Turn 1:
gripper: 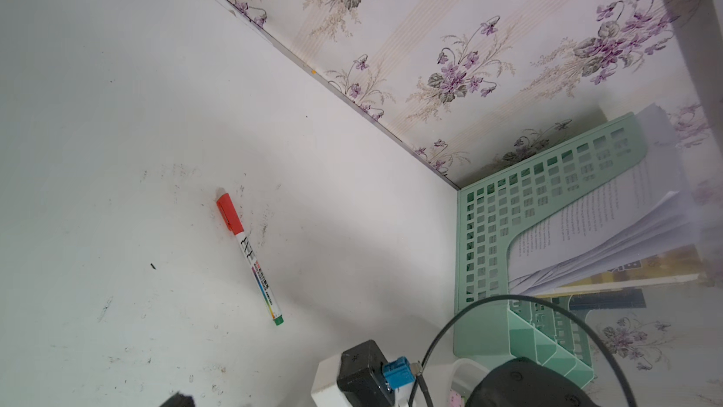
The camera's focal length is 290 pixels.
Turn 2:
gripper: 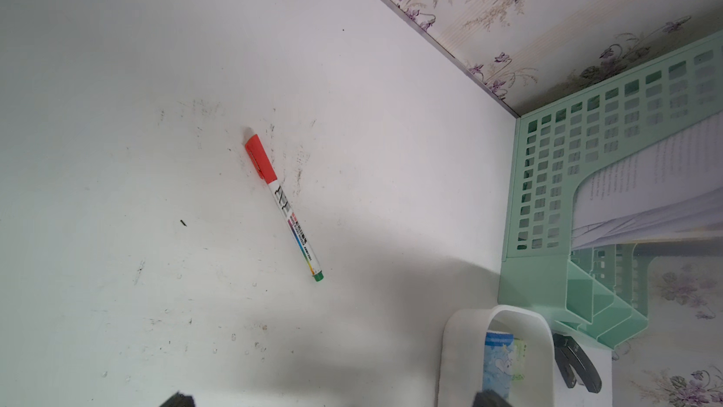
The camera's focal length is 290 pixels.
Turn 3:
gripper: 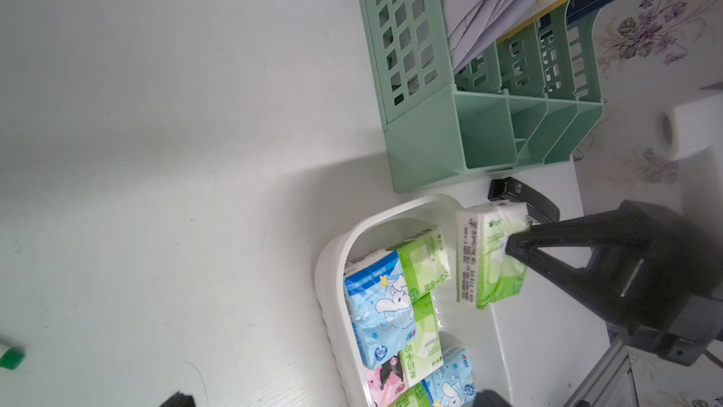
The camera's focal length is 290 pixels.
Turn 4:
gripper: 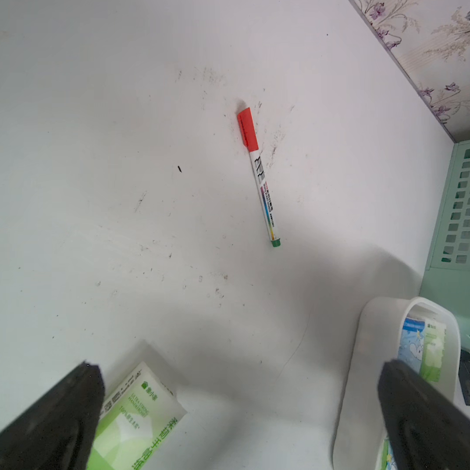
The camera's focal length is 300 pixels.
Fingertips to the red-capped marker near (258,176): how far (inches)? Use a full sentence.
The distance from the fingertips to the red-capped marker near (258,176) is 9.3 inches.
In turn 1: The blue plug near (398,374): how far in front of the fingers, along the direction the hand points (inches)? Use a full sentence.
Ignoring sideways offset, the blue plug near (398,374) is ahead of the fingertips along the approach axis by 2.9 inches.
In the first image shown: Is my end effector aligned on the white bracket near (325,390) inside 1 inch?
no
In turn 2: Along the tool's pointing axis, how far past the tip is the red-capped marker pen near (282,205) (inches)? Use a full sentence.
The forward offset of the red-capped marker pen near (282,205) from the gripper's fingertips along the gripper's axis is 7.9 inches.
